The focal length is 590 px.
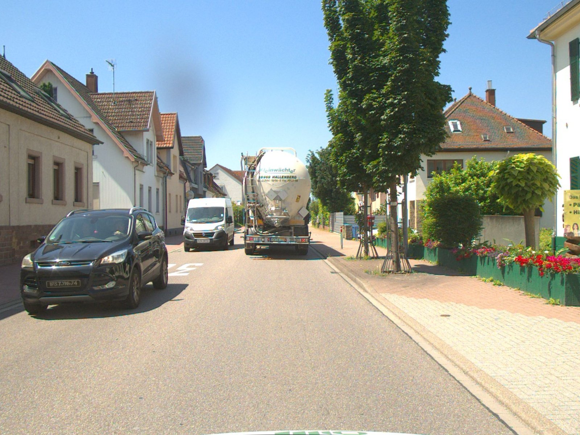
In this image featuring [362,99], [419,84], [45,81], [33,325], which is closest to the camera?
[33,325]

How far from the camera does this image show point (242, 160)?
2076cm

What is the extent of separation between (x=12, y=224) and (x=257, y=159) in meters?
8.20

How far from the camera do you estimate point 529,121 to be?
45159 millimetres

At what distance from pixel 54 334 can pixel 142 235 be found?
312cm

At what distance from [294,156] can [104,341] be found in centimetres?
1445

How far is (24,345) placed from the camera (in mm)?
7276

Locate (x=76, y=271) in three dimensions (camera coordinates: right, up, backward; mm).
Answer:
(-3447, -826, -9439)

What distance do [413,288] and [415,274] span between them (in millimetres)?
2079

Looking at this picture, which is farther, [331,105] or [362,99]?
[331,105]

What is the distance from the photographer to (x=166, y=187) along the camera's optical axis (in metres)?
42.0

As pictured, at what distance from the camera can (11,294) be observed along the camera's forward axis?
12043 mm

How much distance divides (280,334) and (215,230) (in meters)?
20.2

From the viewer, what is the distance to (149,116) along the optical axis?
35976 mm

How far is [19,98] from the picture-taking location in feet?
63.8

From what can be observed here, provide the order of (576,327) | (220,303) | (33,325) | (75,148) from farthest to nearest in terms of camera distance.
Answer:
(75,148)
(220,303)
(33,325)
(576,327)

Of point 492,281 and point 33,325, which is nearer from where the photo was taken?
point 33,325

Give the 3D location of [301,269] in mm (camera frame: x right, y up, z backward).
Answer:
(347, -1451, -17142)

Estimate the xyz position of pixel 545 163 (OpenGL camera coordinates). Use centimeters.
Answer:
(673, 135, -1541)

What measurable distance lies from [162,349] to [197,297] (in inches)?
170

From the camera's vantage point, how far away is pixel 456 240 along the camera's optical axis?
50.4 feet

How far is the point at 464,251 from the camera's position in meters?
14.6

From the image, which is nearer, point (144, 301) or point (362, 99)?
point (144, 301)
